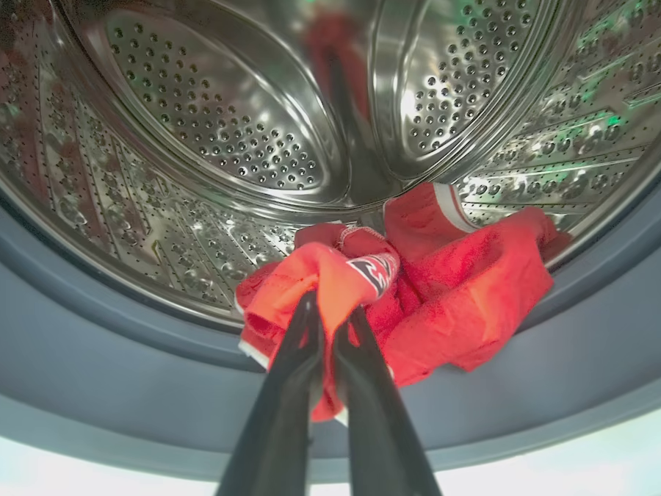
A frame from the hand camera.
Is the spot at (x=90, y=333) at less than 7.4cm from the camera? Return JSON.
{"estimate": false}
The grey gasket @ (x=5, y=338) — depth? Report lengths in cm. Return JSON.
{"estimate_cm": 14.3}
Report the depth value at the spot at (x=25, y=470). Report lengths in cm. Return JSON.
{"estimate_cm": 15.8}
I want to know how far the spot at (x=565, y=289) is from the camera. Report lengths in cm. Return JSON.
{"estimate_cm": 16.0}
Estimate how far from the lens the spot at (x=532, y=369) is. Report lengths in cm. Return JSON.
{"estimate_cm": 15.6}
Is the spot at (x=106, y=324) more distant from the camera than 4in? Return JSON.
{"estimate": true}
